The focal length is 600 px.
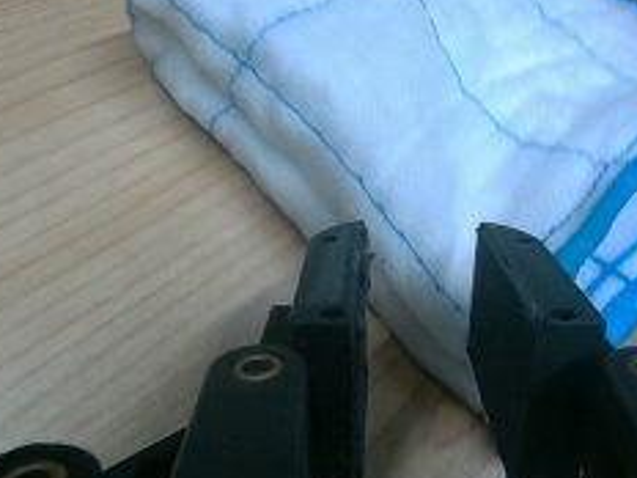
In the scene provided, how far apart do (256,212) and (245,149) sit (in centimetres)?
1.4

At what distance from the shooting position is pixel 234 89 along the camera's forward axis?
13.2 cm

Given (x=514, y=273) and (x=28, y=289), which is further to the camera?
(x=28, y=289)

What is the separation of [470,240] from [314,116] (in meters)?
0.042

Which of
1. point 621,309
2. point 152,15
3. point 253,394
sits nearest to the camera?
point 253,394

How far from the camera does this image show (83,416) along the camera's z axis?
108 mm

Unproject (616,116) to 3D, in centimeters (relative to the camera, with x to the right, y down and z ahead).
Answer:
(7.1, -2.9, 13.7)

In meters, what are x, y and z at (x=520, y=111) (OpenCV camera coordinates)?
(0.046, -0.029, 0.134)

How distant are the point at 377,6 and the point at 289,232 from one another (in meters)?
0.053

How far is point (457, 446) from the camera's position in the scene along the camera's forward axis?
111 millimetres

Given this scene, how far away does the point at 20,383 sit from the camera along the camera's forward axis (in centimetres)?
11.0

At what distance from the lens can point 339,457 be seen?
0.075 m

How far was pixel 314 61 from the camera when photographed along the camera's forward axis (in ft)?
0.406

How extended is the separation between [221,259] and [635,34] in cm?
13.1

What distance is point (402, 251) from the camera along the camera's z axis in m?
0.100

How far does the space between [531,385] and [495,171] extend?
0.178ft

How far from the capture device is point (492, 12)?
147 mm

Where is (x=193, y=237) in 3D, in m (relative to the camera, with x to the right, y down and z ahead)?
(-0.026, 0.000, 0.131)

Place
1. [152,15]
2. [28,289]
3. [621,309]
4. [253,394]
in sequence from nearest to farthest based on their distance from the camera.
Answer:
[253,394]
[621,309]
[28,289]
[152,15]

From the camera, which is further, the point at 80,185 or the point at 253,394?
the point at 80,185

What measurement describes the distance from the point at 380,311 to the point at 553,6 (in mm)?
103

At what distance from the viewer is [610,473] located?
0.201ft
